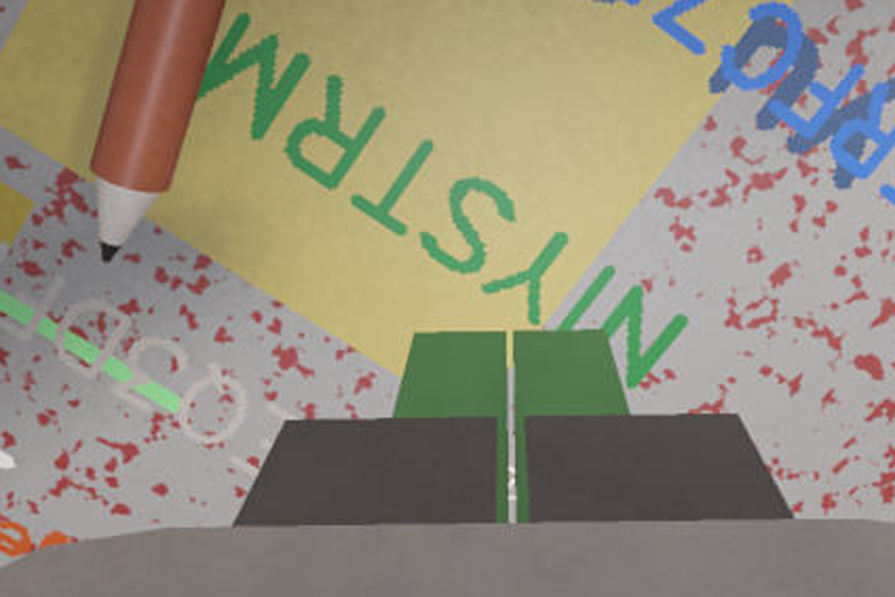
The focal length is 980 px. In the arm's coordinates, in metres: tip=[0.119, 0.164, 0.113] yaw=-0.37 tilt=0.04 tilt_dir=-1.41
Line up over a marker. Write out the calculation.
Marker: pixel (167, 47)
Spot straight below the gripper: (498, 209)
Error right in the image ≈ -0.066 m
Error up in the image ≈ 0.039 m
Image right, in the arm's axes = (cos(yaw), sin(yaw)) = (cos(-0.37), sin(-0.37)) = (0.932, -0.362)
Image up, in the arm's axes = (-sin(yaw), cos(yaw)) = (0.362, 0.932)
Move = error right × image right + error up × image up = -0.066 × (0.932, -0.362) + 0.039 × (0.362, 0.932) = (-0.047, 0.060) m
New position = tip + move = (0.119, 0.164) + (-0.047, 0.060) = (0.072, 0.224) m
Distance to move = √((-0.047)² + 0.060²) = 0.076 m
Already lined up (within 0.02 m)? 0.076 ≥ 0.02, so no
